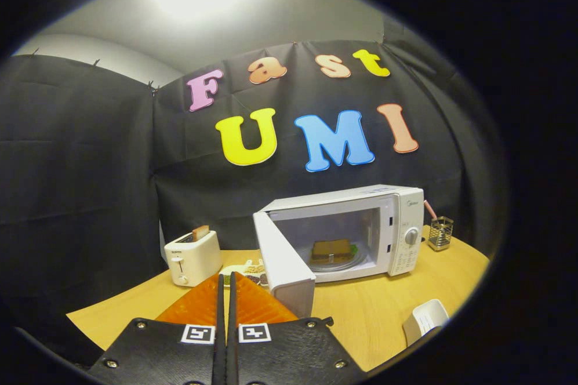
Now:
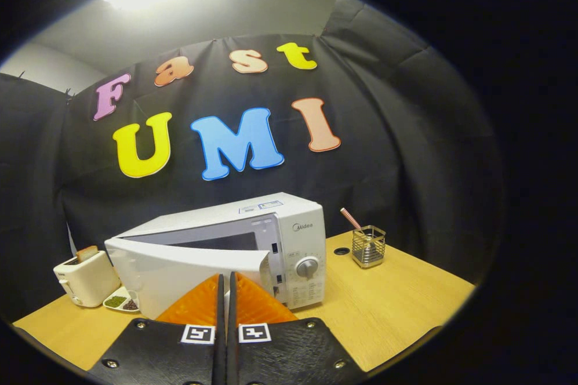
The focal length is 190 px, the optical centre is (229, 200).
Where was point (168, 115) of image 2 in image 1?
[272, 110]
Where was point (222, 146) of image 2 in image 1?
[323, 142]
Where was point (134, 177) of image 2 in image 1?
[240, 165]
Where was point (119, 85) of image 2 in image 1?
[212, 80]
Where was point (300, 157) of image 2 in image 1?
[386, 156]
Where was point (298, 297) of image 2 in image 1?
[400, 264]
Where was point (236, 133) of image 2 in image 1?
[334, 131]
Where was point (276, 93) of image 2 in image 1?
[362, 97]
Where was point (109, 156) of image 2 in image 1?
[213, 145]
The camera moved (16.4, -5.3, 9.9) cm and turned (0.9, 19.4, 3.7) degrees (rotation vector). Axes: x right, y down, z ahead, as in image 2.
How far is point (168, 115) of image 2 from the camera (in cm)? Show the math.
In image 1: (272, 110)
Lens distortion: too large to triangulate
Depth ≈ 74.5 cm
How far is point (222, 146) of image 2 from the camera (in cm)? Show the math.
In image 1: (323, 142)
Lens distortion: too large to triangulate
Depth ≈ 72.3 cm
